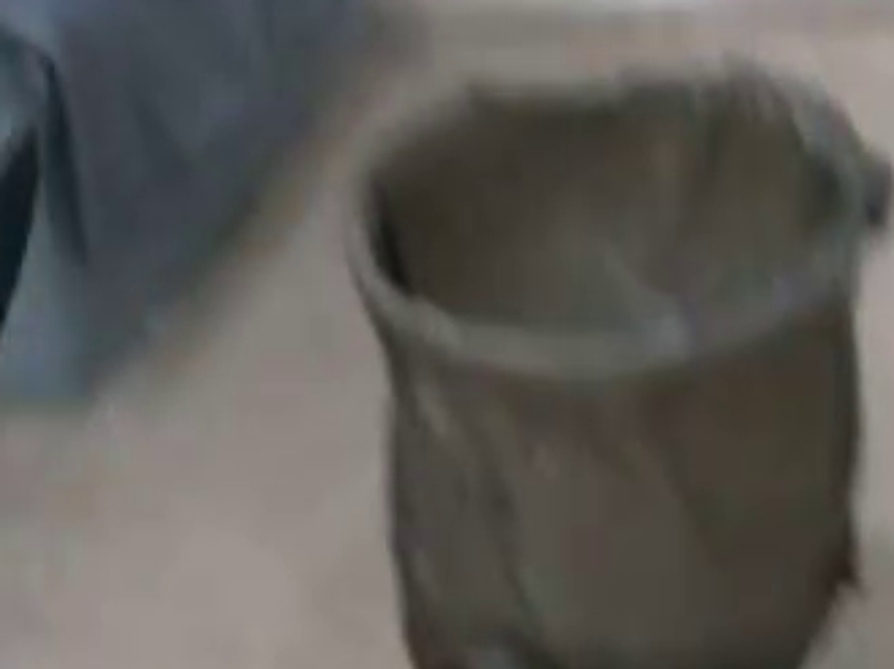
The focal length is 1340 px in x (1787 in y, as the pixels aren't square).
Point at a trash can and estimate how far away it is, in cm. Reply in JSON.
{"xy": [623, 460], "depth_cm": 53.5}
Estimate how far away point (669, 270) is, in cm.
73.0
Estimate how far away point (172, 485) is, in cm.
96.1
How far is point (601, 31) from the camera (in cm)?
157.5
